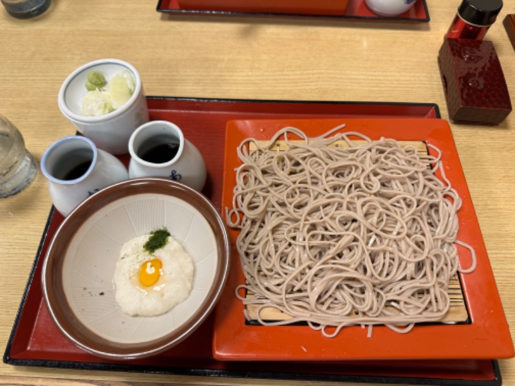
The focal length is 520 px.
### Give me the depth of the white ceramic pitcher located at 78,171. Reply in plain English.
Roughly 46.0 cm from the viewpoint.

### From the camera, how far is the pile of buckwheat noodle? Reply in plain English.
Depth: 45.6 cm.

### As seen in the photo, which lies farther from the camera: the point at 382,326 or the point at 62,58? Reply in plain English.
The point at 62,58 is the farther one.

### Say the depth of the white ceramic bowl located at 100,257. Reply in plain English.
44.6 cm.

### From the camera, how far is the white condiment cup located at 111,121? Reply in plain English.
46.4 cm, roughly.

